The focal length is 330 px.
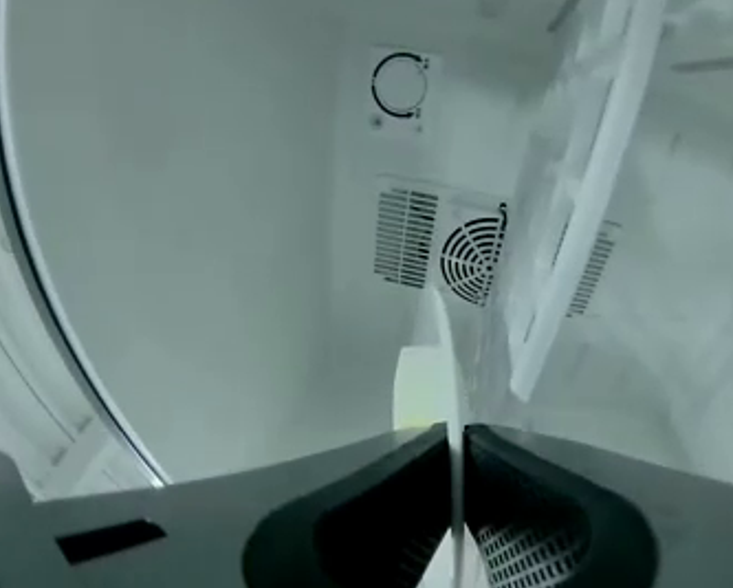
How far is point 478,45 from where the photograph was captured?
0.20 m

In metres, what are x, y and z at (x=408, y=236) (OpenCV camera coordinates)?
(0.037, -0.053, 0.302)

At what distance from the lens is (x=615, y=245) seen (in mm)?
234

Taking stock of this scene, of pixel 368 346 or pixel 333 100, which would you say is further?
pixel 368 346

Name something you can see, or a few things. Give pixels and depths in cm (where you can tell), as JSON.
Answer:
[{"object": "plate", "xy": [430, 393]}, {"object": "back wall vent", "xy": [450, 241], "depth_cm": 28.8}, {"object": "shelf", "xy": [595, 142]}]

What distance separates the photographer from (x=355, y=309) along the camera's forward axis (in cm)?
36.5

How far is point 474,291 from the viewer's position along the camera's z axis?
0.994 feet

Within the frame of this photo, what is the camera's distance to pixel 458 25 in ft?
0.64

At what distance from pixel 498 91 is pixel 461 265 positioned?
0.15 meters

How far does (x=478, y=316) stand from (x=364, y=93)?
0.755 feet

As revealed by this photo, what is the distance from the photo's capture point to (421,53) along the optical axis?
0.22 meters

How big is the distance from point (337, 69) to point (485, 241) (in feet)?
0.64

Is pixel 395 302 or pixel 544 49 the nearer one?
pixel 544 49

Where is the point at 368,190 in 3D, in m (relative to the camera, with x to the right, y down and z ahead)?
(0.000, -0.093, 0.292)

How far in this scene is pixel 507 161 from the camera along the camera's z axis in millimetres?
237

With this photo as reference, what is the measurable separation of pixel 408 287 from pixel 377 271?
0.03 meters

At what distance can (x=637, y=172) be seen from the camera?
19.8cm
